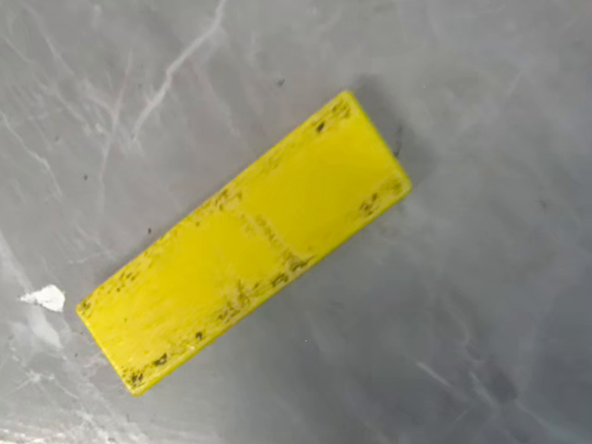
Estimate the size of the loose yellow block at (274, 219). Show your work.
Real span ≈ 9.0 cm
Opposite edges: (101, 350), (382, 138)
Span in the image = √((382 - 101)² + (350 - 138)²) = 352 px
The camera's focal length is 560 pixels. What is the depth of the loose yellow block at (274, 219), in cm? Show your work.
Distance from the camera = focal length · real span / span in the image = 560 · 9.0 / 352 = 14.3 cm
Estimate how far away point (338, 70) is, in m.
0.153
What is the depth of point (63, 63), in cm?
16.2
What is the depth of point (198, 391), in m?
0.165
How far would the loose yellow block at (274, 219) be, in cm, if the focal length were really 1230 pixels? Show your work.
Distance from the camera = focal length · real span / span in the image = 1230 · 9.0 / 352 = 31.4 cm
